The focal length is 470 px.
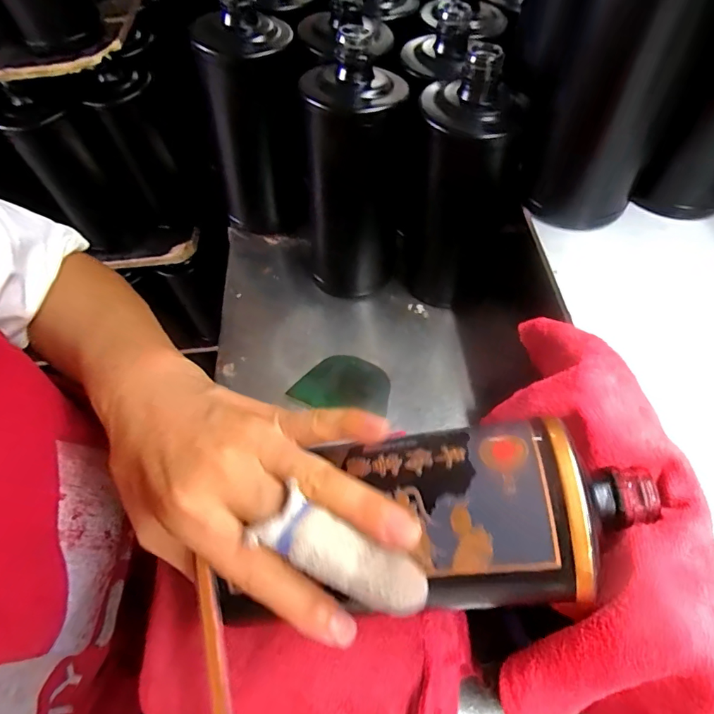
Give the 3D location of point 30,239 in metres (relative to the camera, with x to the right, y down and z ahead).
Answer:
(-0.196, -0.070, 0.300)

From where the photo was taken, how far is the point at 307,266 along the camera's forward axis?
472mm

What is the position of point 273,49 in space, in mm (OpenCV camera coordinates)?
(-64, -239, 380)

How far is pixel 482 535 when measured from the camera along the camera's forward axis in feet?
0.581

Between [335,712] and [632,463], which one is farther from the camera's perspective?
[335,712]

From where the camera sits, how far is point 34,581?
0.219 metres

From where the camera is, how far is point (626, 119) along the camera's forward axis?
0.339 metres

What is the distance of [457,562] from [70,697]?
0.266 m

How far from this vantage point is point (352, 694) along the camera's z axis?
234 mm

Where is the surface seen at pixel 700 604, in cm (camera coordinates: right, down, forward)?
(12.8, 9.2, 16.4)

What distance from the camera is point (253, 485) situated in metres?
0.189

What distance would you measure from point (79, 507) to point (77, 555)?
0.085 feet

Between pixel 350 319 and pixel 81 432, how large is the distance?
22.7 centimetres

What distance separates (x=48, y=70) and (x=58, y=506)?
1.400 ft

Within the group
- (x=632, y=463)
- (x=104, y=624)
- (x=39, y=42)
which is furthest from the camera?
(x=39, y=42)

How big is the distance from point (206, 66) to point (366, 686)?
43.7 cm

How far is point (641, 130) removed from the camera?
34.4cm

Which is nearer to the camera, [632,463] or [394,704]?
[632,463]

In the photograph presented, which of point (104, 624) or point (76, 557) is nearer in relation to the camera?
point (76, 557)

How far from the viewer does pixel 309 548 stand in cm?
17.3

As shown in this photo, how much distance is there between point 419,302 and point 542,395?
8.64 inches

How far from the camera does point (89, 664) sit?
0.305m

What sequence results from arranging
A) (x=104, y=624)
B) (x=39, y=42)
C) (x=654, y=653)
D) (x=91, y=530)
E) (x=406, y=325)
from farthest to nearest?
(x=39, y=42) → (x=406, y=325) → (x=104, y=624) → (x=91, y=530) → (x=654, y=653)
